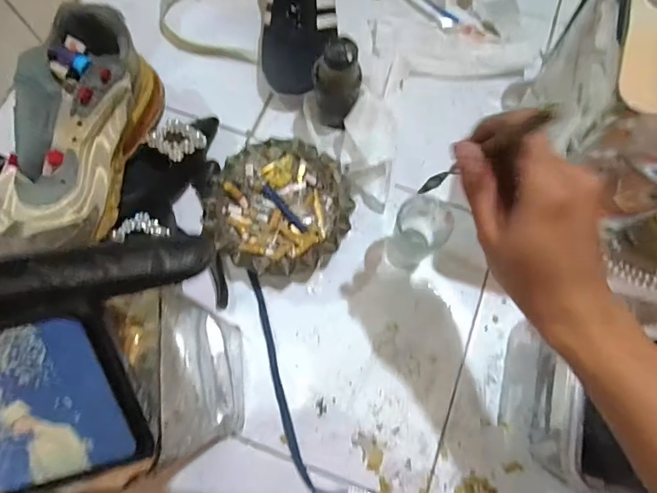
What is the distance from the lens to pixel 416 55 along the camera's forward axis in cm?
54.4

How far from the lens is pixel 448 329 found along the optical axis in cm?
44.4

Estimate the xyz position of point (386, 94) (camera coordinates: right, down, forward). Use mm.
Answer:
(69, -181, 520)

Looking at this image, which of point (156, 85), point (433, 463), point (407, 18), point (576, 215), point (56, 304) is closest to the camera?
point (56, 304)

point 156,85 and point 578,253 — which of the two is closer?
point 578,253

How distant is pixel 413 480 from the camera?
0.40m

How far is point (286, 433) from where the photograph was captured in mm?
411

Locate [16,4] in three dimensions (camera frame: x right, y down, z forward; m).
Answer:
(-0.362, -0.280, 0.507)

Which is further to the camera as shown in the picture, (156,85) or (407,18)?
(407,18)

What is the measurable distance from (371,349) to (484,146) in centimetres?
24.8

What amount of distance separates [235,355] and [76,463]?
250mm

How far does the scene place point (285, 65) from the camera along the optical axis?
1.686ft

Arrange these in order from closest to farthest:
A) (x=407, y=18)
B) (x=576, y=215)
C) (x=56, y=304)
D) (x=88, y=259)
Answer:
(x=56, y=304), (x=88, y=259), (x=576, y=215), (x=407, y=18)

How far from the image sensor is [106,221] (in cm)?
40.1

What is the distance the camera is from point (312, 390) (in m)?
0.42

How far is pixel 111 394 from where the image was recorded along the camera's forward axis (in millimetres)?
177

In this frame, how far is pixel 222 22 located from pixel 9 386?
0.53 meters

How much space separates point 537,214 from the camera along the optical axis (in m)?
0.24

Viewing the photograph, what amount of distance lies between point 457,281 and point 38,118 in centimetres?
41.8

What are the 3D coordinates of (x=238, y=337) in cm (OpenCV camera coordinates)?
(-9.0, 9.1, 43.8)

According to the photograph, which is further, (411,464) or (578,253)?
(411,464)

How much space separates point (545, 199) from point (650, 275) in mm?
320

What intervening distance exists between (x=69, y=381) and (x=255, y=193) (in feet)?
1.04
